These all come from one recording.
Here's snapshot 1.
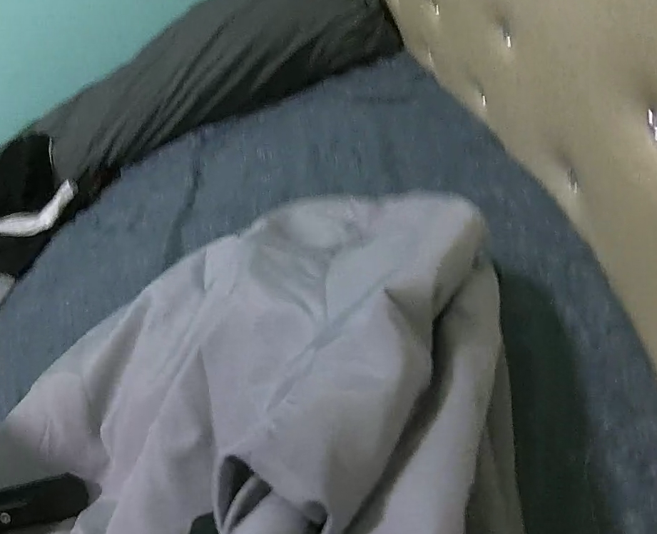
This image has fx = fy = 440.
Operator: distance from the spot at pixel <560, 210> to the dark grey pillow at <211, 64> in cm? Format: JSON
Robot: {"value_cm": 66.7}
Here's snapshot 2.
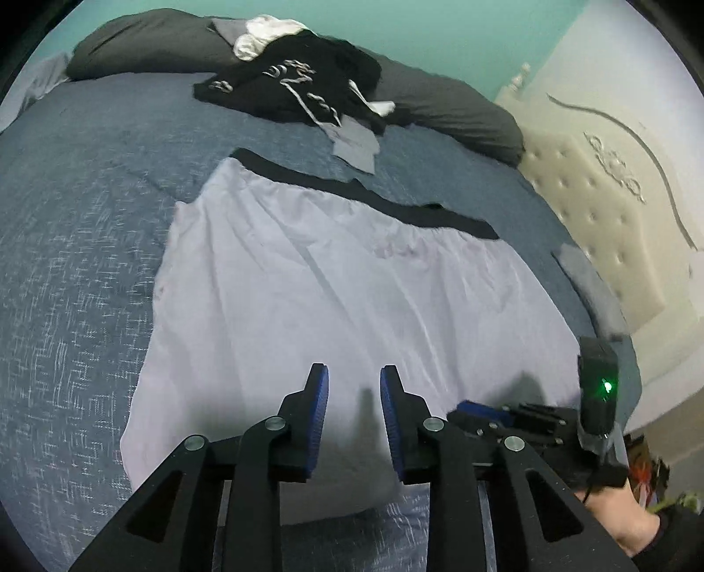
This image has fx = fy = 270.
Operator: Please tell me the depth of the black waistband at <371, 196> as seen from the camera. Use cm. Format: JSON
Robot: {"value_cm": 31.3}
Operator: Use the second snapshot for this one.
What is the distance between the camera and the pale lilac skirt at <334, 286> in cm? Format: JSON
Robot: {"value_cm": 19.0}
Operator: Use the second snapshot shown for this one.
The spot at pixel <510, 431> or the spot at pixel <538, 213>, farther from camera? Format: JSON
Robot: {"value": "spot at pixel <538, 213>"}
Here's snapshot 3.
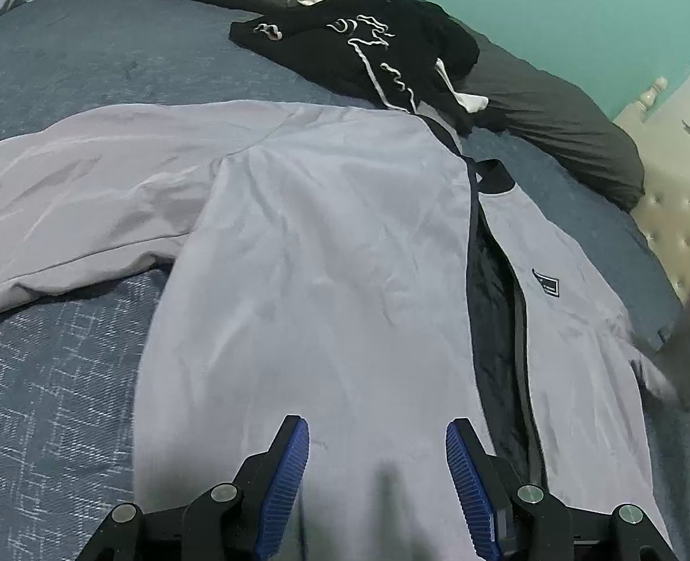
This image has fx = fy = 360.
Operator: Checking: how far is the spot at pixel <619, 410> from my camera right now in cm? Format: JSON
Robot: {"value_cm": 29.7}
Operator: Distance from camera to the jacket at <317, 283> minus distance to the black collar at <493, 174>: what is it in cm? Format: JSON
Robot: {"value_cm": -24.2}
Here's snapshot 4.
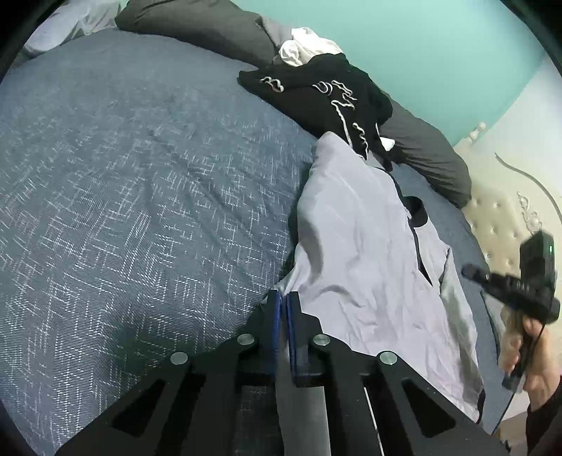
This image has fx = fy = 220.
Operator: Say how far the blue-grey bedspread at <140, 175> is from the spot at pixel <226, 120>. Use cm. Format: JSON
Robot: {"value_cm": 16.1}
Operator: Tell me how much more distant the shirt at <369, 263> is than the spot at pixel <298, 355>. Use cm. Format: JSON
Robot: {"value_cm": 13.1}
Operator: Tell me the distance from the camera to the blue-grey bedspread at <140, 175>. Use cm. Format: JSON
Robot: {"value_cm": 14.3}
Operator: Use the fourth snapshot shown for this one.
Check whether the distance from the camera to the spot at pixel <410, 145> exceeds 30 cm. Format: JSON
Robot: {"value": true}
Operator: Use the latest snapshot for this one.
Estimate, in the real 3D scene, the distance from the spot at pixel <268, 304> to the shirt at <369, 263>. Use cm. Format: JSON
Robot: {"value_cm": 13.4}
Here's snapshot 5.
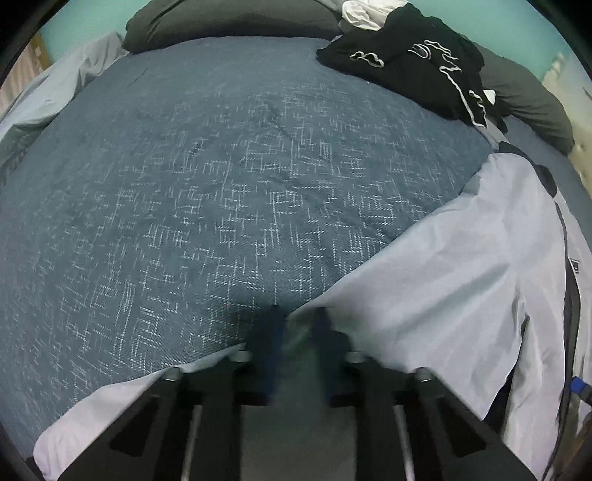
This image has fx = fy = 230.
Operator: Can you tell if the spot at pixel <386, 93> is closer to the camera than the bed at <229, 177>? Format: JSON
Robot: {"value": false}
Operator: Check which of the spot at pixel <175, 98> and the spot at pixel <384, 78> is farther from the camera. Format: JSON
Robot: {"value": "spot at pixel <384, 78>"}
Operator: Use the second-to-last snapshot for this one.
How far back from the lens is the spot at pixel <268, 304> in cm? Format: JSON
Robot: {"value_cm": 10.8}
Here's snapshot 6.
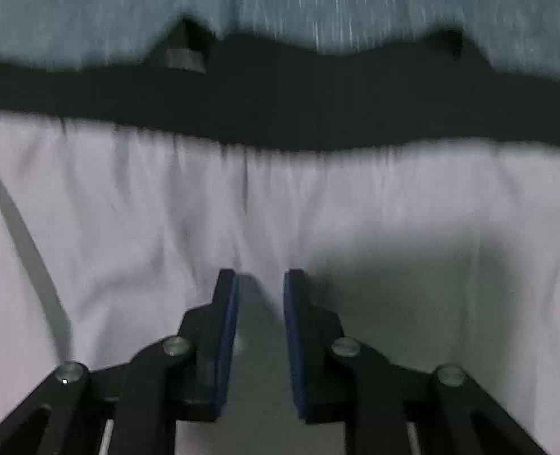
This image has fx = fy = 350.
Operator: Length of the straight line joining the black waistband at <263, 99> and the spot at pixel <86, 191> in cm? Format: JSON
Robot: {"value_cm": 9.1}
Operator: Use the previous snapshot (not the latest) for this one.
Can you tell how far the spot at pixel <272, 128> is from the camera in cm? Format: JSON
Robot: {"value_cm": 19.1}
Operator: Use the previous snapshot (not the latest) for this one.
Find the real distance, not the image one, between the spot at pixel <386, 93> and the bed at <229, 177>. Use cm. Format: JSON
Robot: {"value_cm": 27.2}
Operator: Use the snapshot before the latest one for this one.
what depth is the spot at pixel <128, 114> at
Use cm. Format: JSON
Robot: {"value_cm": 20.9}
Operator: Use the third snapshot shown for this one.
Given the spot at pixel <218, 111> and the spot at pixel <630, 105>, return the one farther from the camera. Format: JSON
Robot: {"value": "spot at pixel <630, 105>"}
